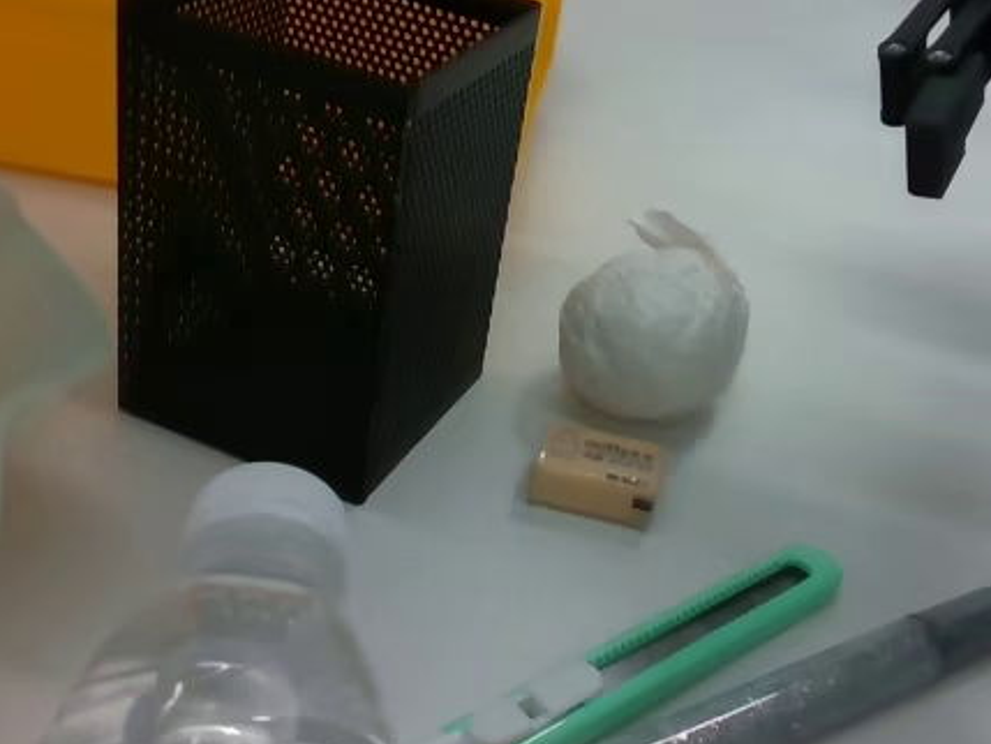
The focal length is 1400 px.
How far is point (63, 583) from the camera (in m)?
0.306
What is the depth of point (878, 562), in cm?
35.4
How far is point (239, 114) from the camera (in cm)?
30.4
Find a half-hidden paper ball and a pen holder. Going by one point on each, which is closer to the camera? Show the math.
Half-hidden paper ball: at (652, 329), depth ≈ 36.5 cm
Pen holder: at (324, 95), depth ≈ 29.4 cm
Compare the depths: 29.4 < 36.5
Closer: pen holder
